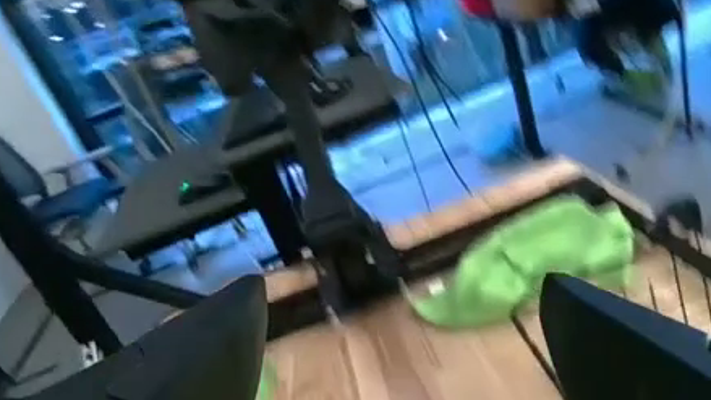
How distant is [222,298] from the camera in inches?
3.51

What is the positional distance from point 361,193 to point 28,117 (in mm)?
2126

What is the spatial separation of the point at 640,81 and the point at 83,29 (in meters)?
3.387

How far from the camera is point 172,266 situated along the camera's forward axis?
3113 millimetres

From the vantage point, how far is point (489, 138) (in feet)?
9.504

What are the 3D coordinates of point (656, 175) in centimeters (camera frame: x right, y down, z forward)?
(125.8, -10.1, 216.3)

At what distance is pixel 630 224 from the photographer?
0.675 meters

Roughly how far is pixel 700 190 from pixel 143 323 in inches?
97.48

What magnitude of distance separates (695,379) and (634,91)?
3316mm

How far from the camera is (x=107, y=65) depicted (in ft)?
11.182

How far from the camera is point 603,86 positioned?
3110 millimetres

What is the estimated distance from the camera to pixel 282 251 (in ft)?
3.835

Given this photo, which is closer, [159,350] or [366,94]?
[159,350]

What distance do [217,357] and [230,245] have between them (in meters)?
3.118

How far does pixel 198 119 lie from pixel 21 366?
5.458ft

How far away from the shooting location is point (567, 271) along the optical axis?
2.055 feet

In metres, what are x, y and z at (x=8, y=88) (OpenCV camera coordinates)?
(-2.085, -0.671, 3.150)

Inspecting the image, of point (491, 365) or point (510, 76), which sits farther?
point (510, 76)

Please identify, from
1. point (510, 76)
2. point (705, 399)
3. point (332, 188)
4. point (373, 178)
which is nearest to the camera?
point (705, 399)

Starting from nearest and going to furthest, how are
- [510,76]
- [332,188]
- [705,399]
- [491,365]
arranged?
[705,399], [491,365], [332,188], [510,76]

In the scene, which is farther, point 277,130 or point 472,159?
point 472,159

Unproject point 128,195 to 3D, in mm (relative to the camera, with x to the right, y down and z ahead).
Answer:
(-607, -13, 1406)

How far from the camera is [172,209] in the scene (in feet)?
3.920
